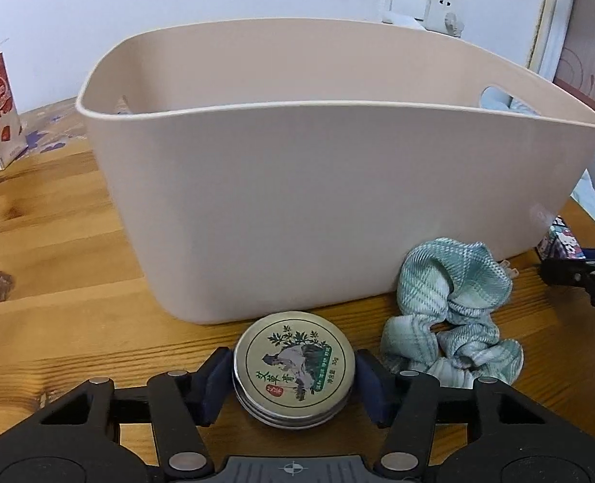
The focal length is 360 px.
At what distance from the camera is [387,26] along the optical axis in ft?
0.916

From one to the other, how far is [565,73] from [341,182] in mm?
802

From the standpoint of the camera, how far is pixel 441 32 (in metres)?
0.552

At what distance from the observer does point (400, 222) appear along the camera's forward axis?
0.492 ft

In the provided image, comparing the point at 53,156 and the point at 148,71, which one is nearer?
the point at 148,71

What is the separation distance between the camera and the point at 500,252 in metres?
0.205

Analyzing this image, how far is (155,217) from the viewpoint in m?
0.117

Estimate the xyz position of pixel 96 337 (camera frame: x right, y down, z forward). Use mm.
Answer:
(-110, 50, 168)

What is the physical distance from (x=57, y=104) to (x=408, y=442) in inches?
24.10

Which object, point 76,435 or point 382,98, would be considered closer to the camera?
point 76,435

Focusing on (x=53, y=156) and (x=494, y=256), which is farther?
(x=53, y=156)

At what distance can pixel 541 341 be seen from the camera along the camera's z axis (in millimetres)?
179

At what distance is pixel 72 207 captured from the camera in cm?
25.1

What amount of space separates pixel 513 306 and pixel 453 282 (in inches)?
3.29

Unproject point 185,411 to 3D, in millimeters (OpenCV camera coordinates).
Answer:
(-27, 41, 77)

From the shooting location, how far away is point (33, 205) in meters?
0.254

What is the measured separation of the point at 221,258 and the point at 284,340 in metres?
0.041

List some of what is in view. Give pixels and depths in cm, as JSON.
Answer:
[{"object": "beige plastic bin", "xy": [333, 186], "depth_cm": 12.5}, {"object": "round metal balm tin", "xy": [293, 370], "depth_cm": 13.2}, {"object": "teal plaid scrunchie", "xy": [448, 311], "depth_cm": 16.2}]
